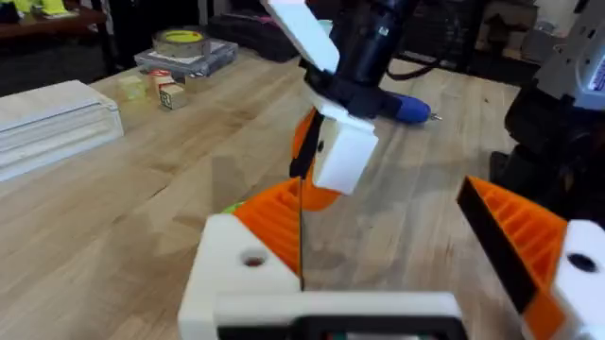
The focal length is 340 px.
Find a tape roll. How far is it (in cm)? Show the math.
Pixel: (177, 42)
Edges: (153, 43), (206, 43)
Span in pixels = 206 - 153 = 53 px
Actual span ~ 10.2 cm
Depth = focal length * actual span / span in pixels = 340 * 10.2 / 53 = 65.4 cm
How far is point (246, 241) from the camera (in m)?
0.132
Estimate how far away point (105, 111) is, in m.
0.479
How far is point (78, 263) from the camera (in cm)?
32.7
